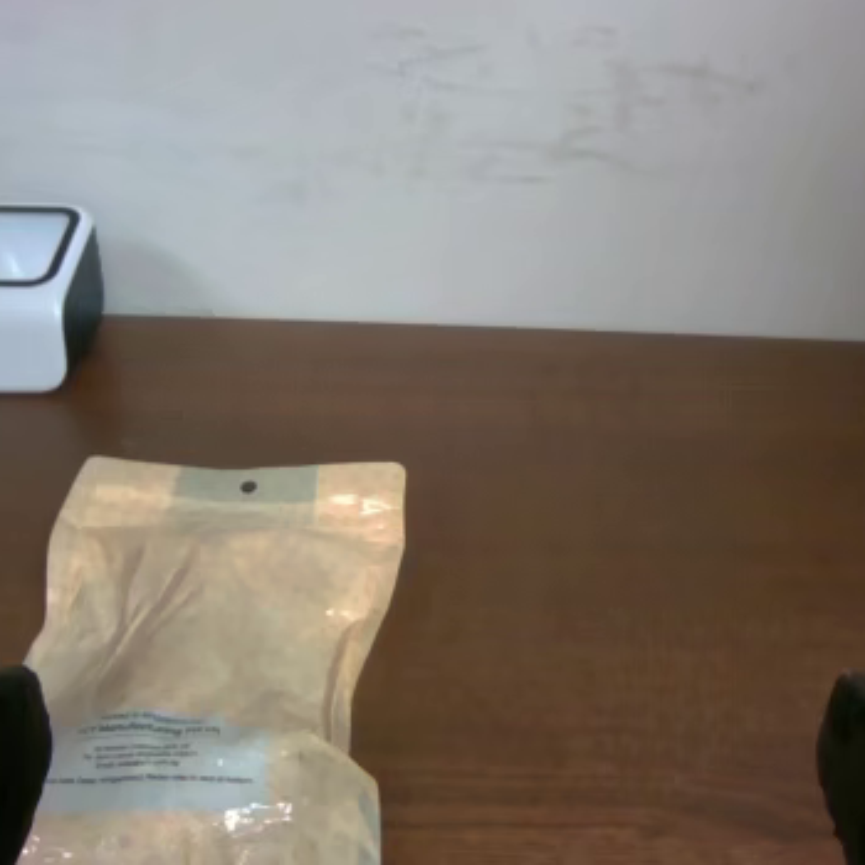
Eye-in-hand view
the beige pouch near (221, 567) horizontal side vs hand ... left
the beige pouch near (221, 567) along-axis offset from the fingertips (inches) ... 8.0
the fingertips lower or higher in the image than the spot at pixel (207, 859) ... higher
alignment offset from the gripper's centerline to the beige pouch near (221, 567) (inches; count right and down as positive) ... [-3.5, 4.8]
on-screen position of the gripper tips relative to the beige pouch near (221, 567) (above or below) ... below
